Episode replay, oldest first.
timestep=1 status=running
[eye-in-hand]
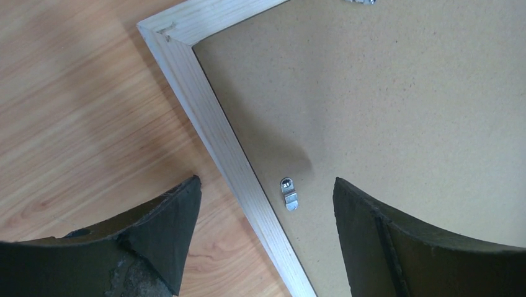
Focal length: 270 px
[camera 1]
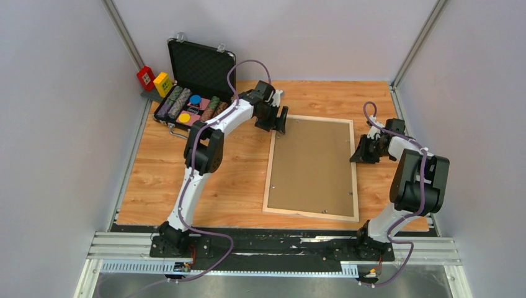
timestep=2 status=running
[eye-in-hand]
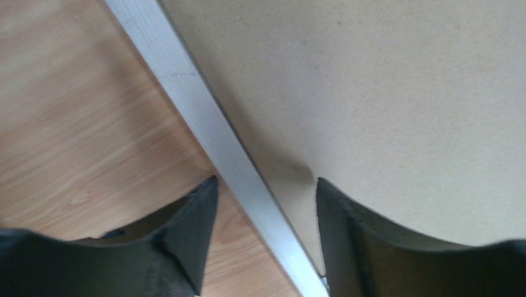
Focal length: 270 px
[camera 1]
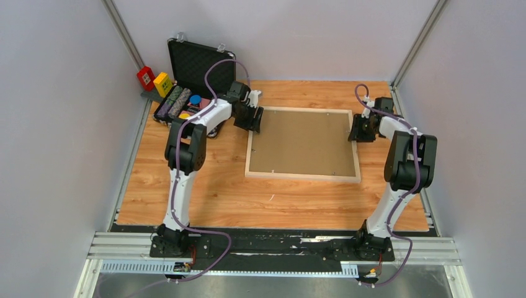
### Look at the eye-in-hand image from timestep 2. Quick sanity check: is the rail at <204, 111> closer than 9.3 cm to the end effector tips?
yes

